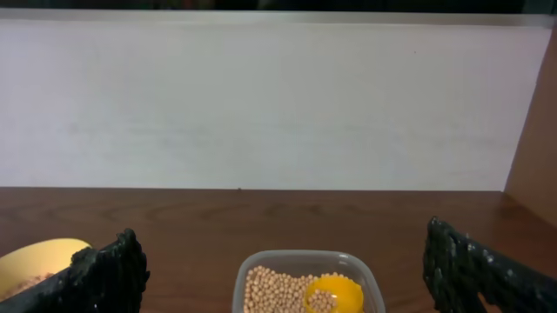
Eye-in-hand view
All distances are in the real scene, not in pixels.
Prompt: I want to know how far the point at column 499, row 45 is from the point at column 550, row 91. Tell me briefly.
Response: 140 millimetres or so.

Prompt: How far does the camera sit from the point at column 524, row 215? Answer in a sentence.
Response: The depth is 588 millimetres.

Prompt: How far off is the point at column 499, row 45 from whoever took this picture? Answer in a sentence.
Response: The point at column 499, row 45 sits about 560 millimetres away.

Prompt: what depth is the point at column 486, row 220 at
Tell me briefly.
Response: Close to 568 millimetres.

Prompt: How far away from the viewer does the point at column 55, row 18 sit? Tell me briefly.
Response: Maybe 522 millimetres.

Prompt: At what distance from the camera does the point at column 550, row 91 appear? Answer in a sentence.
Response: The depth is 565 millimetres.

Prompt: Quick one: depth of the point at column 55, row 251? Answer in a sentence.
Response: The point at column 55, row 251 sits about 350 millimetres away.

